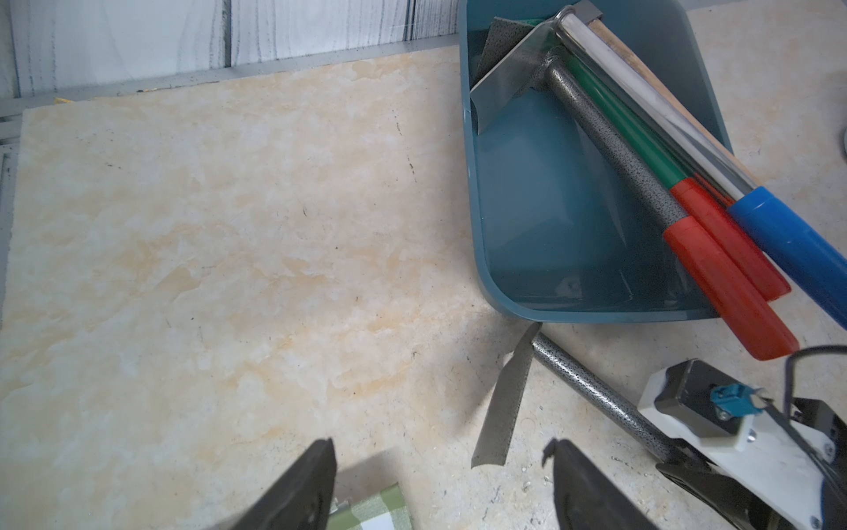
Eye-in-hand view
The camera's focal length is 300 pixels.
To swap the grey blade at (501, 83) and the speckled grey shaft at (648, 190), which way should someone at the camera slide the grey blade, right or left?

right

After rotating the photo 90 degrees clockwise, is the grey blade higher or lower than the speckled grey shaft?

higher

